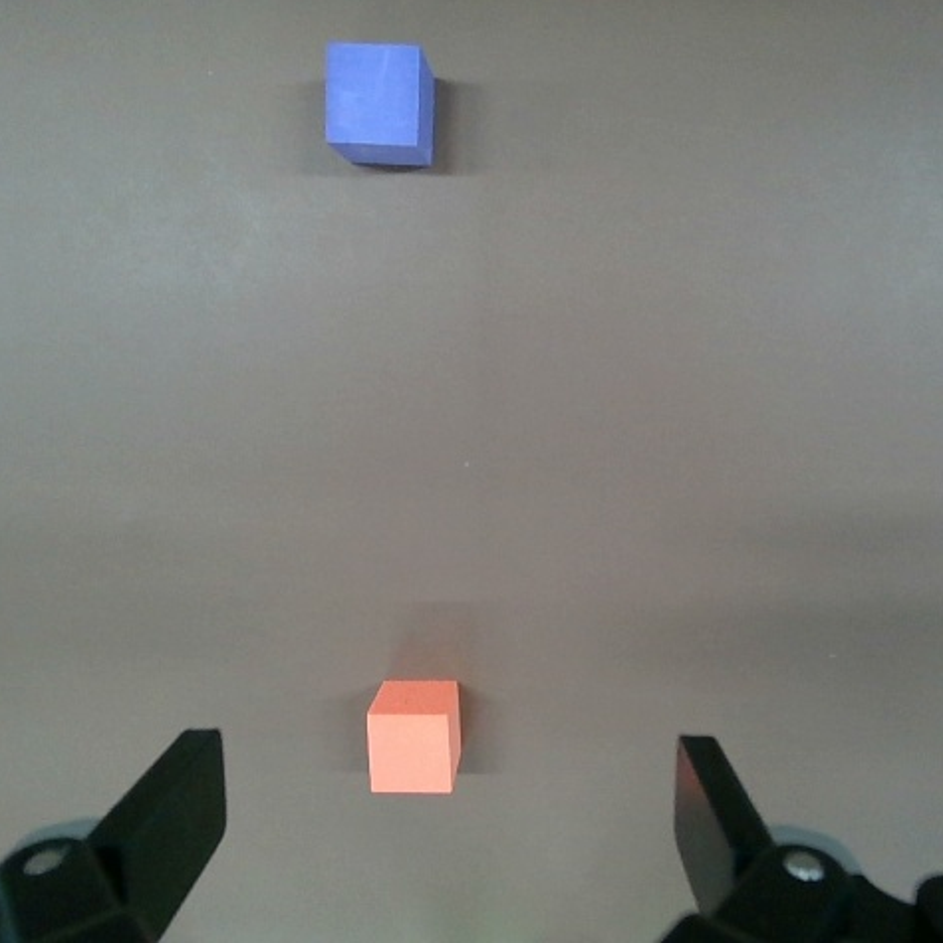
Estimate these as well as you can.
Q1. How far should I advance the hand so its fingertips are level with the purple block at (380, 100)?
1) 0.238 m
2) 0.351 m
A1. 2

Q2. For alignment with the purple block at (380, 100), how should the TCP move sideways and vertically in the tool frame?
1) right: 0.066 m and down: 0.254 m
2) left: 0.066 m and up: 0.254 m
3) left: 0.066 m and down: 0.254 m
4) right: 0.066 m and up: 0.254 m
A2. 2

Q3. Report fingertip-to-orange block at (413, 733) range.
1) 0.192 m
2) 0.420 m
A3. 2

